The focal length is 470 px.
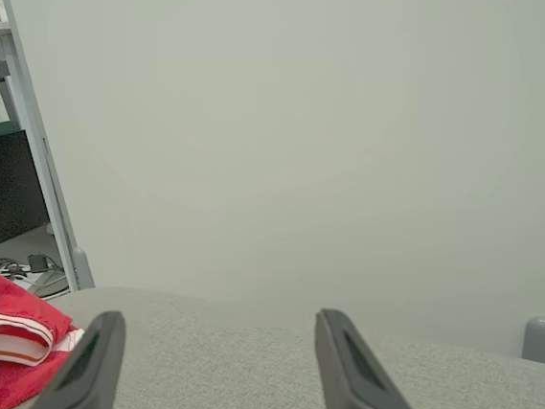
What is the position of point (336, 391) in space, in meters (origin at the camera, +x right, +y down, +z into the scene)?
(0.012, 0.035, 0.086)

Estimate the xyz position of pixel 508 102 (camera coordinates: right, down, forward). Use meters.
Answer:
(0.273, -0.115, 0.611)

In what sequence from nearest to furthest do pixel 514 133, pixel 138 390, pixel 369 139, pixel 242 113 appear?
pixel 138 390, pixel 514 133, pixel 369 139, pixel 242 113

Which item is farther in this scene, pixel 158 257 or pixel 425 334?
pixel 158 257

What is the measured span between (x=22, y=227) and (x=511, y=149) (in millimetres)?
1937

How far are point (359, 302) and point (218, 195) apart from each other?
12.12 inches

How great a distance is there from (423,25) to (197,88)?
358 mm

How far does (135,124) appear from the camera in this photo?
912 mm

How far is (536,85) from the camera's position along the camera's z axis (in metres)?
0.59

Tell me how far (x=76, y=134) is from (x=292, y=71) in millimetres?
524

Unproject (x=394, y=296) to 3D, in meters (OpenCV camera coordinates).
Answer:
(0.186, 0.142, 0.741)

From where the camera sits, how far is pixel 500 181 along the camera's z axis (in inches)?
24.98

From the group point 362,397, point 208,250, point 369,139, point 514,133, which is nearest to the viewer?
point 362,397

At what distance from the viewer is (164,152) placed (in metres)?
0.89

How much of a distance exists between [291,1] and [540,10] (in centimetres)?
30.2

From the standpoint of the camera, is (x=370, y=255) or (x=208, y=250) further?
(x=208, y=250)

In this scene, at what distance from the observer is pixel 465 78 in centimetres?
62.8

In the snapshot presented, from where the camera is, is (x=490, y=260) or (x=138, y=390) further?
(x=490, y=260)

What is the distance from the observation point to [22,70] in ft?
3.33

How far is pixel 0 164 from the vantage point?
192.0 centimetres

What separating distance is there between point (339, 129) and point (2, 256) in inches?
66.06

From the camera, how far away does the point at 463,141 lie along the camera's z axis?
0.65 m

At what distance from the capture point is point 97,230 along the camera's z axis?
105.8 centimetres
